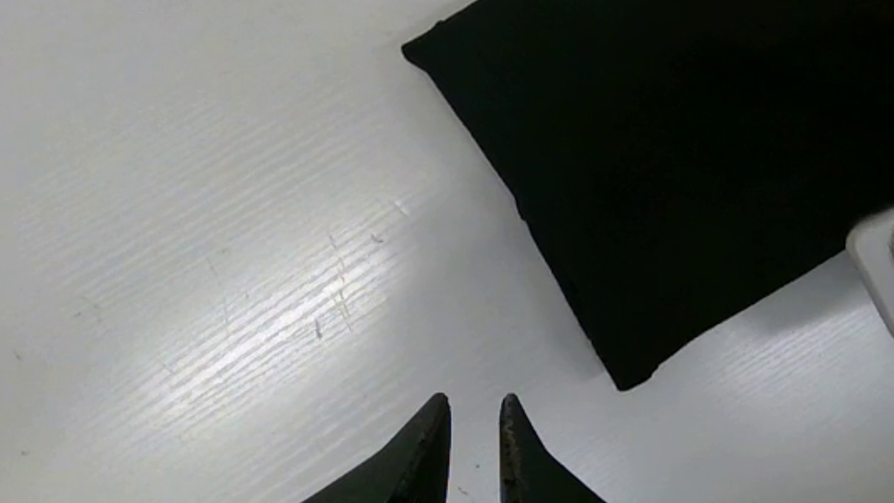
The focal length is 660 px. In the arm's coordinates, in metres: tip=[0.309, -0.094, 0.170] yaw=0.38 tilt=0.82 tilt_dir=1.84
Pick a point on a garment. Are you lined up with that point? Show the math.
Garment: at (677, 91)
Spot straight below the gripper: (447, 341)
Error right in the picture: about 0.103 m
Error up in the picture: about 0.116 m
Picture right, in the arm's axes = (cos(yaw), sin(yaw)) = (cos(0.38), sin(0.38)) = (0.929, 0.371)
Picture up, in the arm's axes = (-sin(yaw), cos(yaw)) = (-0.371, 0.929)
Move = error right * picture right + error up * picture up = 0.103 * (0.929, 0.371) + 0.116 * (-0.371, 0.929) = (0.053, 0.146) m
New position = tip + move = (0.309, -0.094) + (0.053, 0.146) = (0.362, 0.052) m
Distance to move = sqrt(0.053^2 + 0.146^2) = 0.155 m
Lined up (within 0.02 m)? 0.155 >= 0.02, so no
